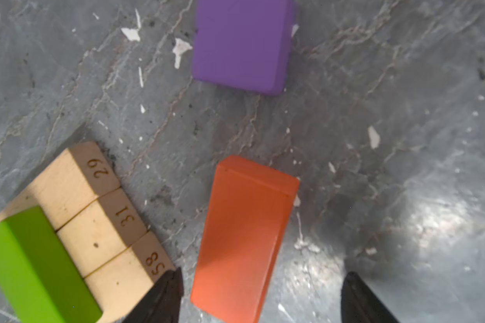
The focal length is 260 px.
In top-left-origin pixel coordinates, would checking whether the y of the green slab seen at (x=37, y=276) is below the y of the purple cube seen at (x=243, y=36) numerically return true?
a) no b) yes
a)
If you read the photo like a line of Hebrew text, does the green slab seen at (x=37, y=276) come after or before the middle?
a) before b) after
b)
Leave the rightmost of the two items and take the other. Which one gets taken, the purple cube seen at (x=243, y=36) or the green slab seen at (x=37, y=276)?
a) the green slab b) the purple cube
a)
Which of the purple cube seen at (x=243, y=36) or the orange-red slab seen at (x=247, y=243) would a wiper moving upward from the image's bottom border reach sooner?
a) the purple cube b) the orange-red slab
b)
